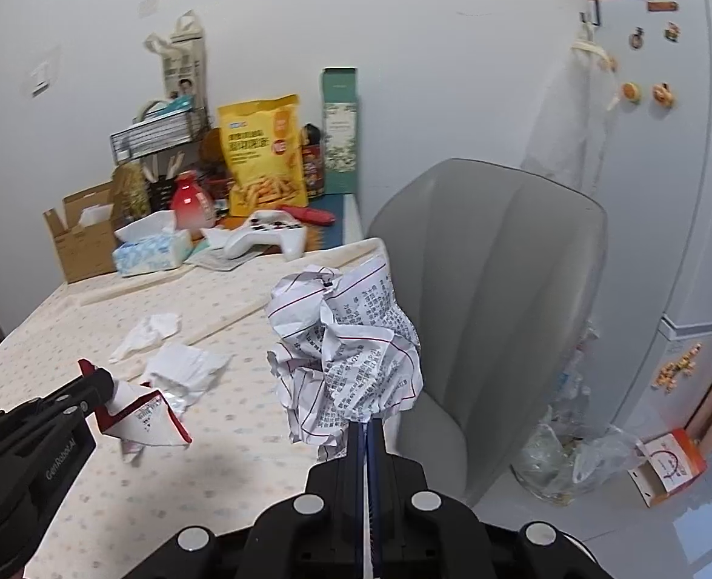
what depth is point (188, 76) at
82.2 cm
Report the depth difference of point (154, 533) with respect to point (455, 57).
-67.0 cm
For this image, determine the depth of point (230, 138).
80.5 cm
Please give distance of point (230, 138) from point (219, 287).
44.3 cm
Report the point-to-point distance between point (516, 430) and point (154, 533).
45.8 cm
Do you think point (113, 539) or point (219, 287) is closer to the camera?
point (113, 539)
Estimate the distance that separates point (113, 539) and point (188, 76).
103.3 cm
